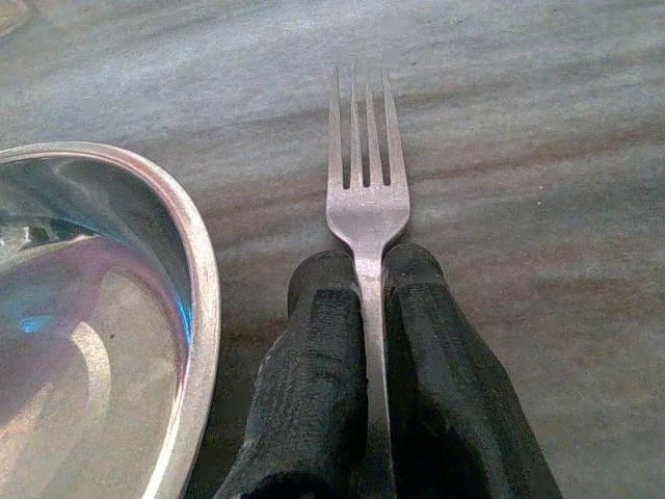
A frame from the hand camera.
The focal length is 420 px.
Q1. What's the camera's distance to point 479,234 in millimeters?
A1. 103 mm.

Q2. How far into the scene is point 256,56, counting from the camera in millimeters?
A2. 170 mm.

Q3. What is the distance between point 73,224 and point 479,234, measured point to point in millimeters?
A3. 115 mm.

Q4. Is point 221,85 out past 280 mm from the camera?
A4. No.

